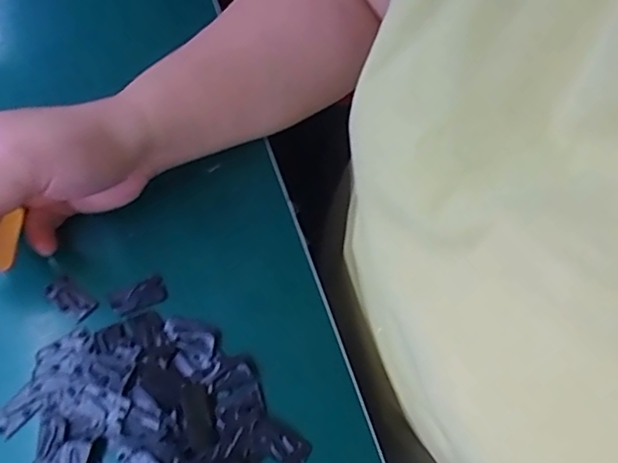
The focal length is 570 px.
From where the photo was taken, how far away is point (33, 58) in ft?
1.839

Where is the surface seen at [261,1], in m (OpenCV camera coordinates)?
(-0.032, -0.152, 0.374)

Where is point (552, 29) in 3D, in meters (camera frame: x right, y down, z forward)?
(0.091, -0.076, 0.212)

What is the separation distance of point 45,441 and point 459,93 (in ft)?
0.964

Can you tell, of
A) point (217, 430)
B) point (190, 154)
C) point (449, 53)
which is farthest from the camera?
point (190, 154)

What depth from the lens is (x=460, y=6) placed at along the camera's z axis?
0.238 m

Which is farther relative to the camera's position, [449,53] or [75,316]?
[75,316]

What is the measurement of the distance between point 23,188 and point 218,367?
147mm

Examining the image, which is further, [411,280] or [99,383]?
[99,383]

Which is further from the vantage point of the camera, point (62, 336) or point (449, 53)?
point (62, 336)

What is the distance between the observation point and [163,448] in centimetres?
31.4

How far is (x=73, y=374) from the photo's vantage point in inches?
13.05

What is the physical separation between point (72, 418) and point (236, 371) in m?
0.097

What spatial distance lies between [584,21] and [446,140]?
0.070m

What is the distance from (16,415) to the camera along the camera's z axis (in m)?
0.334

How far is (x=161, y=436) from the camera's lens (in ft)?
1.033

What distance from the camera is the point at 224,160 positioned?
389 millimetres

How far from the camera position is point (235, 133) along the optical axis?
14.52 inches

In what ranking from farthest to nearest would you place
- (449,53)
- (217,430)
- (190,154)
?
(190,154) > (217,430) > (449,53)

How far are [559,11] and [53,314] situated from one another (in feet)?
1.065

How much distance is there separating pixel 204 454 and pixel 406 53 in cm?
24.3

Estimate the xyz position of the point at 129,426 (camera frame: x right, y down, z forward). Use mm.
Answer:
(-101, 111, 320)

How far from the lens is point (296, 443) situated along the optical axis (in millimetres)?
326
